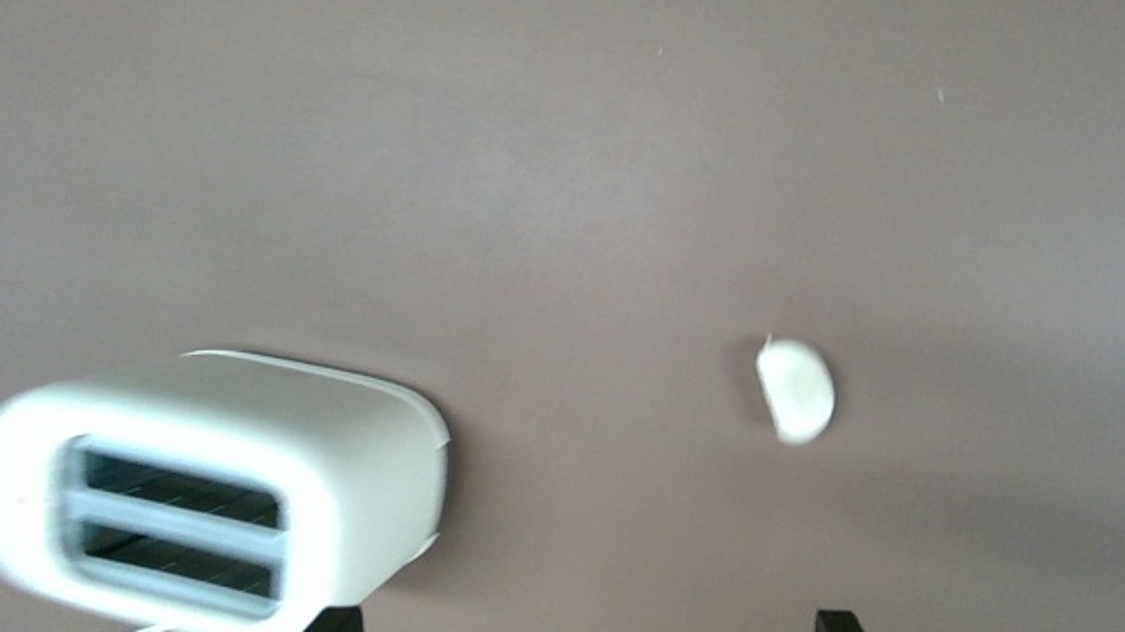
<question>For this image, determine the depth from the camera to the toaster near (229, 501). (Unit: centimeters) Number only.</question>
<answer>43</answer>
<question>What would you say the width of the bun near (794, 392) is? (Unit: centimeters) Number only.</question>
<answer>5</answer>
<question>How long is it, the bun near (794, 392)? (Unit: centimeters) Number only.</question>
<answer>7</answer>
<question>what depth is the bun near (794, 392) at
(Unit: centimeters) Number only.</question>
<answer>51</answer>
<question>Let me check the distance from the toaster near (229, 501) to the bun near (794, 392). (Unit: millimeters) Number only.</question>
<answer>353</answer>
